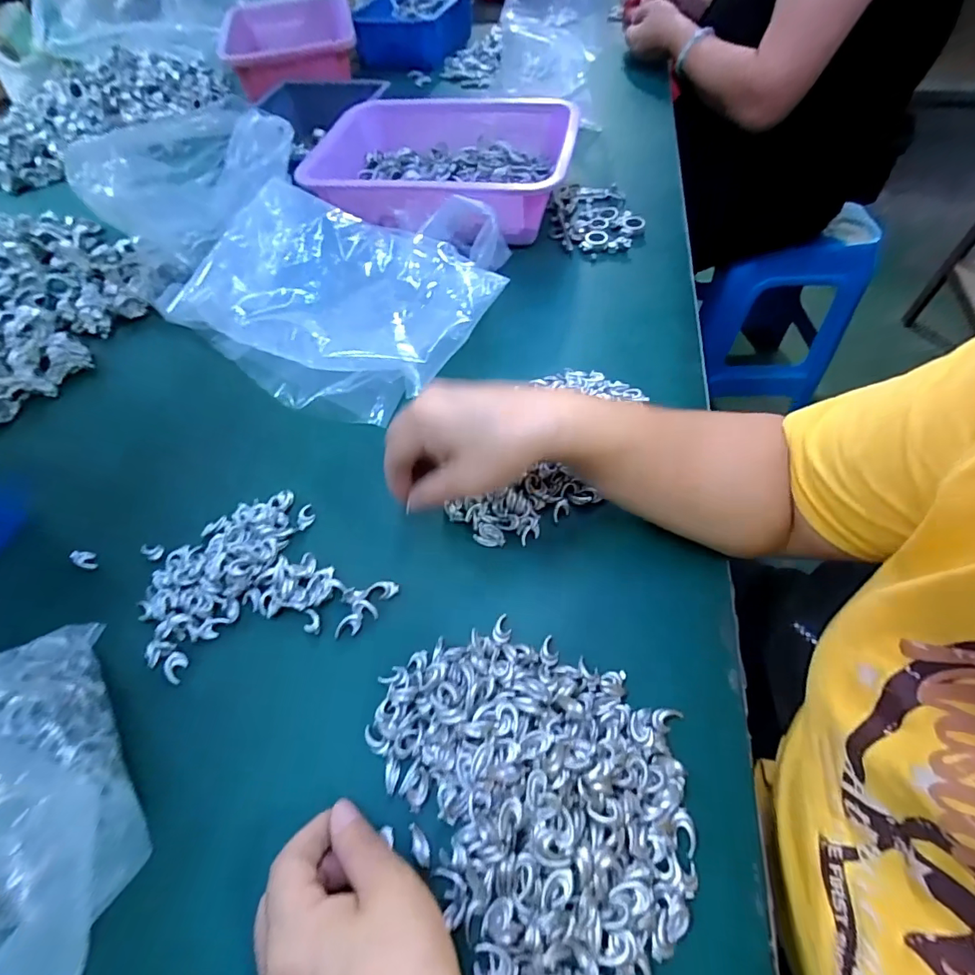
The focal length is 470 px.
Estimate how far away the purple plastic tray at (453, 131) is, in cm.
59.0
